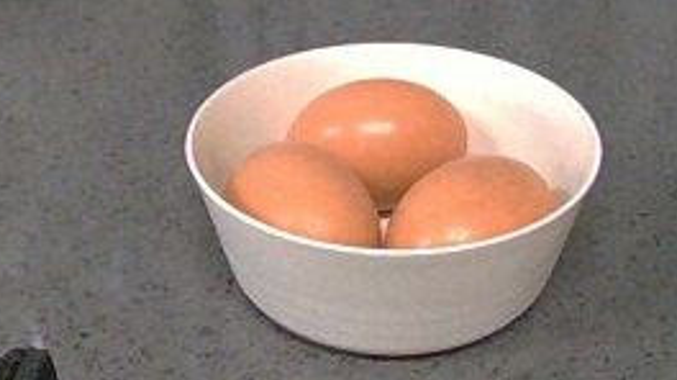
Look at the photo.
Please report the distance between the lens and the egg seen at (x=475, y=198). (Unit: centimetres) Tell me briefly. The depth at the egg seen at (x=475, y=198) is 27.0 cm.
So how long's the egg seen at (x=475, y=198) in centimetres? Answer in a sentence. The longest visible dimension of the egg seen at (x=475, y=198) is 4.4 cm.
Where along the depth axis is the white bowl, counting from the camera in centimetres? Answer in a sentence. Relative to the camera, the white bowl sits at a depth of 26.1 cm.
